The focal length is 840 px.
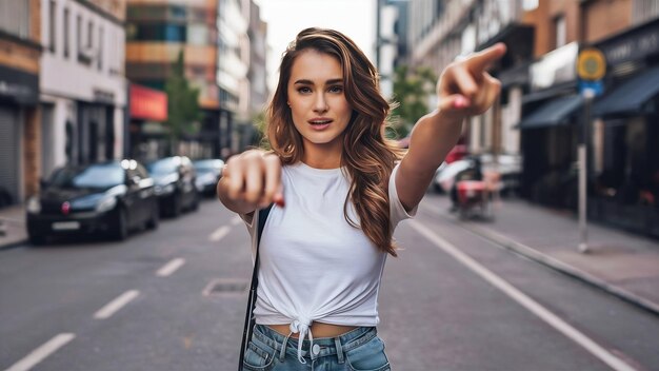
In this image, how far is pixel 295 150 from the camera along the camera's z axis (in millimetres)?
2580

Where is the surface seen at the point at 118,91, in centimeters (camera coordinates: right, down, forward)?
(-933, -416, 3722)

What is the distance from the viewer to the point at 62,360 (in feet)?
20.9

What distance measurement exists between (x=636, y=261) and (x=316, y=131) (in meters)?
11.3

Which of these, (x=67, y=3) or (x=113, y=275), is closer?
(x=113, y=275)

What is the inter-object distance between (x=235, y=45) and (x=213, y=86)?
42.4 feet

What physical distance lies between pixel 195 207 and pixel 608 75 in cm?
1202

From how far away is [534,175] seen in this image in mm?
30344

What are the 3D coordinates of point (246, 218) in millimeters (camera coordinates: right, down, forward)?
(-245, 98, 2494)

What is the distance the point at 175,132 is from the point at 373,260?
50933 millimetres

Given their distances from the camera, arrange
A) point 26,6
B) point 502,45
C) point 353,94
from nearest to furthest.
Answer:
point 502,45, point 353,94, point 26,6

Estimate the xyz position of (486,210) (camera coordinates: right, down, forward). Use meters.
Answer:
(4.17, 0.66, 22.30)

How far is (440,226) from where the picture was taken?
20.5 metres

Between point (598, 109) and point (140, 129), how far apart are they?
37618mm

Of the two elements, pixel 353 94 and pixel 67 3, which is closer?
pixel 353 94

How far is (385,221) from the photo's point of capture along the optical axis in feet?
8.14

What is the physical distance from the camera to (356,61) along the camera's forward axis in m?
2.52

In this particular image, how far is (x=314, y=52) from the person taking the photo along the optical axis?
2508 millimetres

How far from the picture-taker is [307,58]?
251 centimetres

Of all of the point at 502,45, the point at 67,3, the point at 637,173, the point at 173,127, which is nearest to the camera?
the point at 502,45

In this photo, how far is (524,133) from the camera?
101 feet

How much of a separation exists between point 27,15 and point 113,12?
438 inches

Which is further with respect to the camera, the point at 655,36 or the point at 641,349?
the point at 655,36
